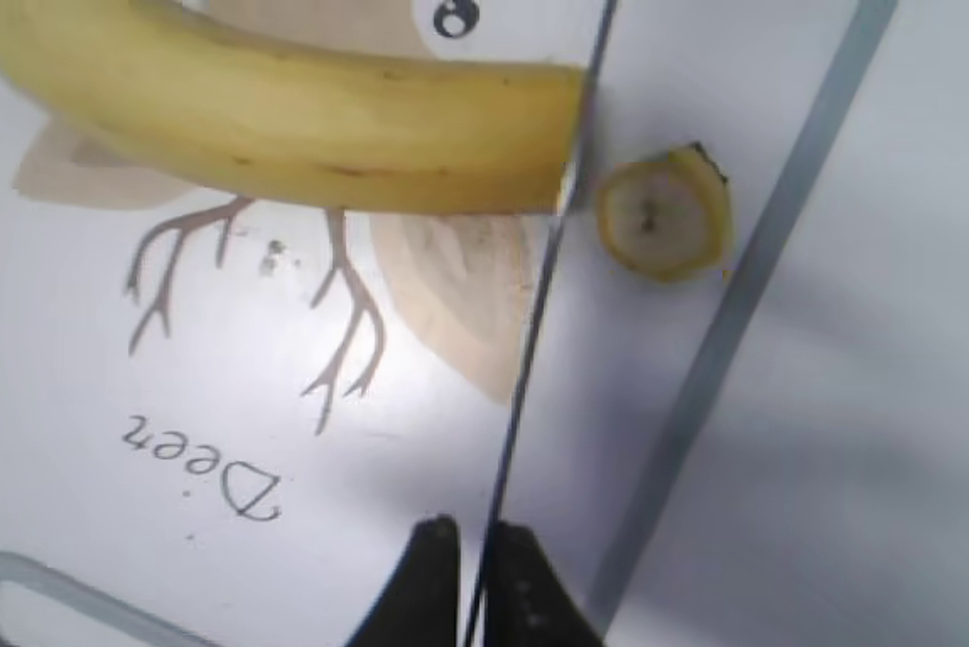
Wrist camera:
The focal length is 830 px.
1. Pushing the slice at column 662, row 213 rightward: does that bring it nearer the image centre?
No
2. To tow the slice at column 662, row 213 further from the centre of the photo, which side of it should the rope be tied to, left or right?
Right
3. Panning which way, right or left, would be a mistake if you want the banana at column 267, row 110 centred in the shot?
Right
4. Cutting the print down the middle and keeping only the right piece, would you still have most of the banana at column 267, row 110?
No
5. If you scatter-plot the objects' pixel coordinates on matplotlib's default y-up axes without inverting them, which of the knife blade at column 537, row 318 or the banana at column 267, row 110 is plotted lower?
The banana
